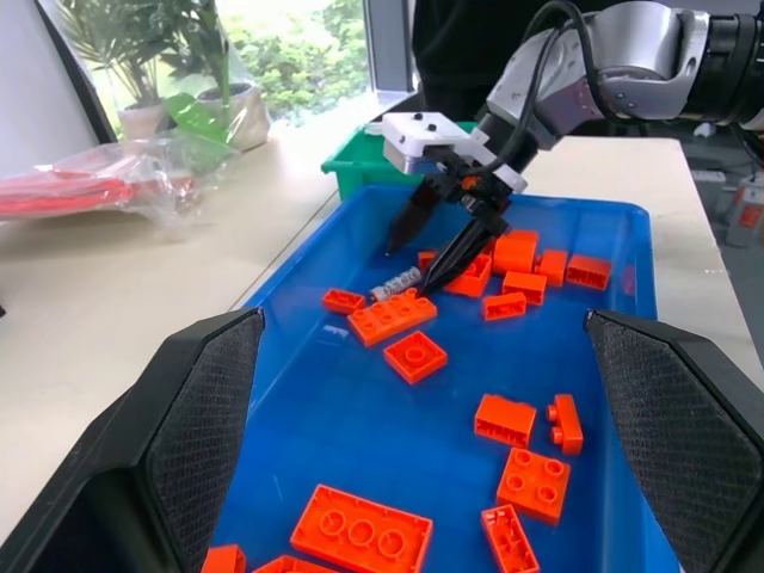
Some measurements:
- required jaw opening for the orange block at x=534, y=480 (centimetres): 3
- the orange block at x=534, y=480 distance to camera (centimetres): 22
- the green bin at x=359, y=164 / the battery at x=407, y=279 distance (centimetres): 13
